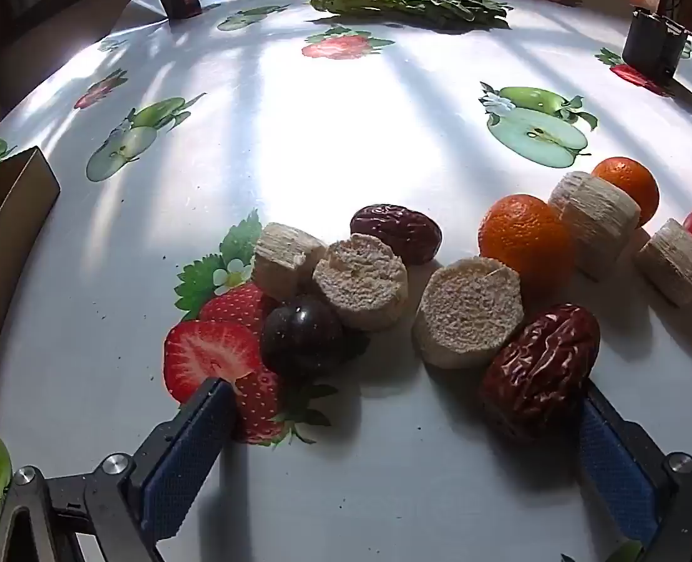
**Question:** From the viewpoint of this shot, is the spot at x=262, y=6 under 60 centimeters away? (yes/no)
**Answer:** Yes

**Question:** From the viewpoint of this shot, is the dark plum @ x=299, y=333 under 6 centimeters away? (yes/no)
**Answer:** No

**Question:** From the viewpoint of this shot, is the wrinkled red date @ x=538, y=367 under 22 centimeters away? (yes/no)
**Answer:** Yes

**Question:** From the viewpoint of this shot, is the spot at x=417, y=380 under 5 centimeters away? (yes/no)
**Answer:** No

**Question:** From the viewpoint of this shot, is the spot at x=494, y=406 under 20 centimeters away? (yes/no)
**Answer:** Yes

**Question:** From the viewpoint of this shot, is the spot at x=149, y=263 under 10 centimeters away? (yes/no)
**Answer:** No

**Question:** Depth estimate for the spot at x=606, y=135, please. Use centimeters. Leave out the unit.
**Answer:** 17.9

